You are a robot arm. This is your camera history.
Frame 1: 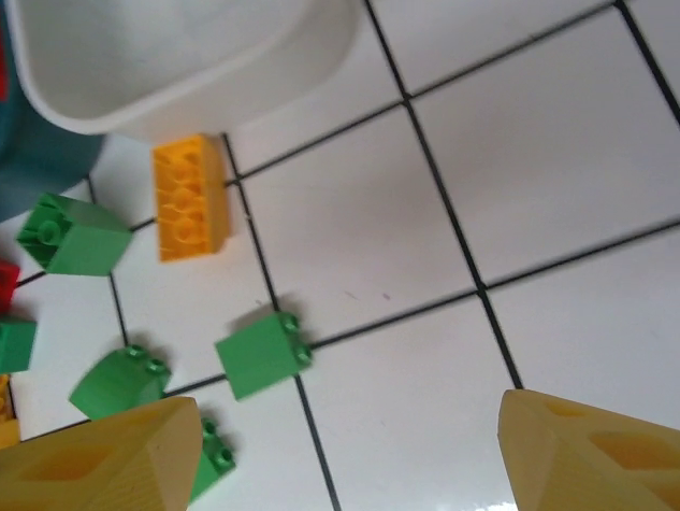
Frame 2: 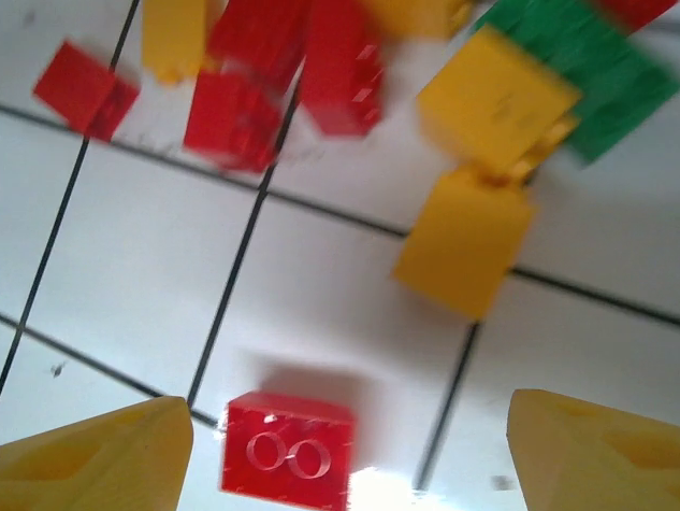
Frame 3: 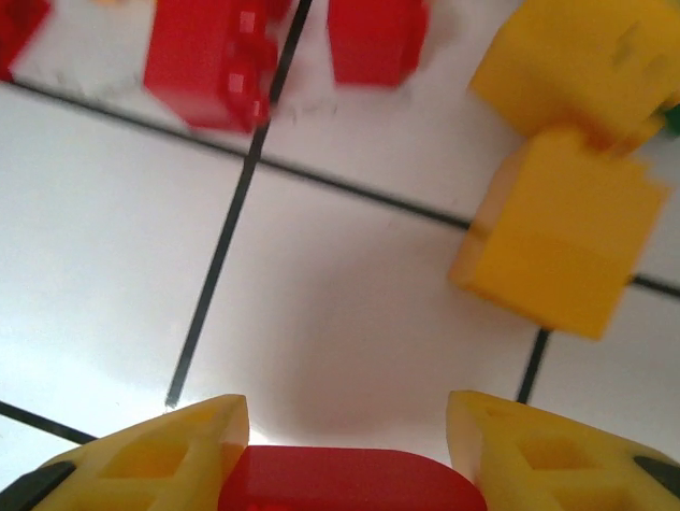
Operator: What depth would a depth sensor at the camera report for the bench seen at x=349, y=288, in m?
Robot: It's roughly 0.128 m from the lens.
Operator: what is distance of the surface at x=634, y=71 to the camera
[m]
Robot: Approximately 0.096 m.
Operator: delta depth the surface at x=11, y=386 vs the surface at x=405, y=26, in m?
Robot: About 0.033 m further away.
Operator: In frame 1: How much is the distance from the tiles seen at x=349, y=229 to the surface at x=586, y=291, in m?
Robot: Roughly 0.110 m in a straight line.
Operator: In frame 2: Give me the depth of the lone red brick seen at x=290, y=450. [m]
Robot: Approximately 0.148 m.
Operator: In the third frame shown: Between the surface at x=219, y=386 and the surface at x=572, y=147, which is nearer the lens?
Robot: The surface at x=572, y=147, it seems.
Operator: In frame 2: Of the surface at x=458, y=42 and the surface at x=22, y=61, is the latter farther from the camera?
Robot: Yes.
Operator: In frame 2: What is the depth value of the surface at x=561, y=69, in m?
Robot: About 0.139 m from the camera.
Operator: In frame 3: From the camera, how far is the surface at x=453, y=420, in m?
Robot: Depth: 0.087 m.
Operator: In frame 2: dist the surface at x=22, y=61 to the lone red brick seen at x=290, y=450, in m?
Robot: 0.240 m
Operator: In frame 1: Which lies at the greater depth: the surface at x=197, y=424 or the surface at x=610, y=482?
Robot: Probably the surface at x=197, y=424.
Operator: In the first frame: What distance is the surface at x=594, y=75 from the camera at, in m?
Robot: About 0.188 m.
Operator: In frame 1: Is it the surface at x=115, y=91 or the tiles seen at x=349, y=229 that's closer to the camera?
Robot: Looks like the tiles seen at x=349, y=229.
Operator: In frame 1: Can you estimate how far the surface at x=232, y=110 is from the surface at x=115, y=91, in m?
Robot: Looks like 0.093 m.
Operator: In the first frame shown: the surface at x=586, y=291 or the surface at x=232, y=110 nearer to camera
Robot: Looks like the surface at x=586, y=291.
